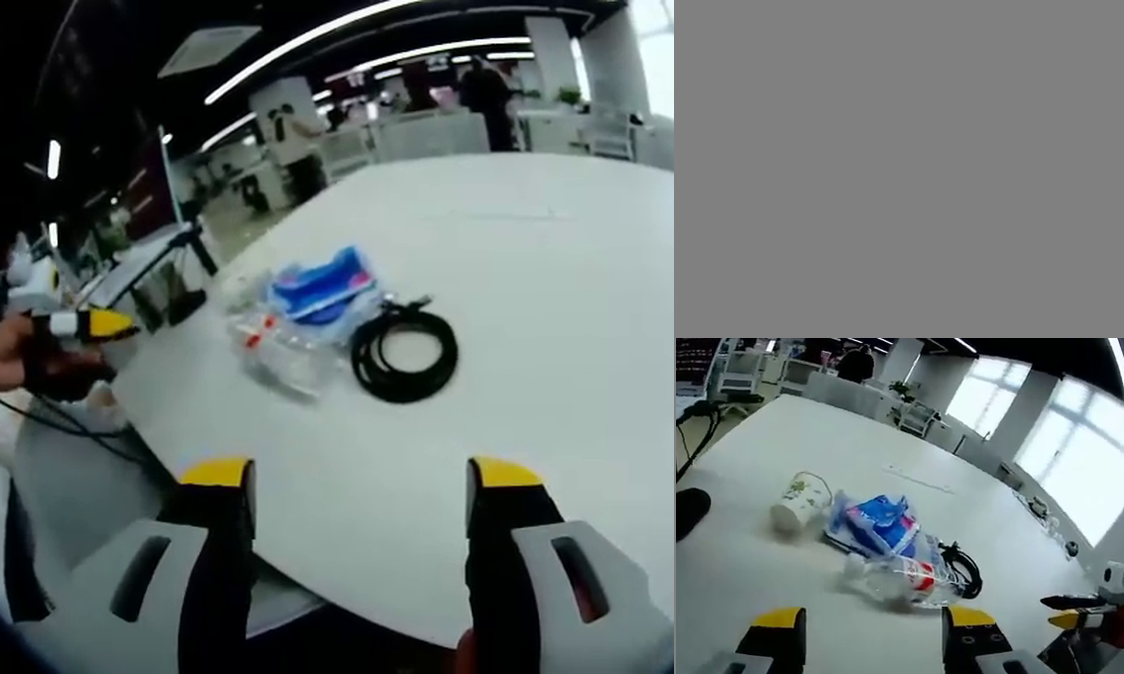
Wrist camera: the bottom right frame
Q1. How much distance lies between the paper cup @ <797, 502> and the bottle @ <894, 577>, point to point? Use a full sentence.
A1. The straight-line distance between the paper cup @ <797, 502> and the bottle @ <894, 577> is 15.5cm.

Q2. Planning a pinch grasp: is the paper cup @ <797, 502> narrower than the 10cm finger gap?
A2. Yes

